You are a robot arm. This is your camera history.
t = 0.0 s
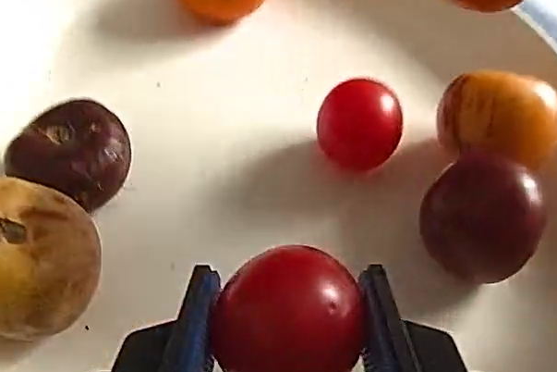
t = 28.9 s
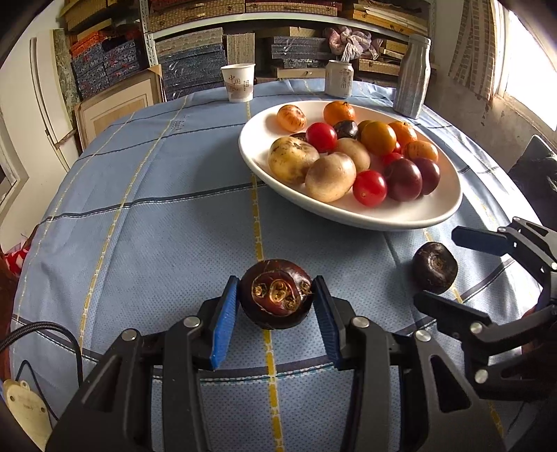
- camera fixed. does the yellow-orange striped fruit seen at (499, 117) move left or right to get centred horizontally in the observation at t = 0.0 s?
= left
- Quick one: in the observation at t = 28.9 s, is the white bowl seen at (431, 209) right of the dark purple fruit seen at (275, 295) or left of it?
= right
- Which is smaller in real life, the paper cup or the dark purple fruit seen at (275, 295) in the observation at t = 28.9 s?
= dark purple fruit
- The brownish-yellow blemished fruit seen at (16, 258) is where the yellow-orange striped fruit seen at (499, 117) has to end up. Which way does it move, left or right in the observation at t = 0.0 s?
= left
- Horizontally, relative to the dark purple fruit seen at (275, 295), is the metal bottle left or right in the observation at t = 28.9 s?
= right
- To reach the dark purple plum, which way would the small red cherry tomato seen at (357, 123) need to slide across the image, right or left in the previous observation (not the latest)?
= right
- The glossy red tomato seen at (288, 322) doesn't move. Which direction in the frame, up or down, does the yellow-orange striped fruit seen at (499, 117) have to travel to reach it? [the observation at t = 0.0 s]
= down
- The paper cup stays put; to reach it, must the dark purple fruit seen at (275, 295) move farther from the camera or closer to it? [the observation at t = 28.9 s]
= farther
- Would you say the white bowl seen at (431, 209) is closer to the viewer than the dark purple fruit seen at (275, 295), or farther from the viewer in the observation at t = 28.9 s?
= farther
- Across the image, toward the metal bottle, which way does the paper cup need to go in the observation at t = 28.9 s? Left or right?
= right
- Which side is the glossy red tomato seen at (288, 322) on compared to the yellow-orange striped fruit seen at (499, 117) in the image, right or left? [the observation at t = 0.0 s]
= left
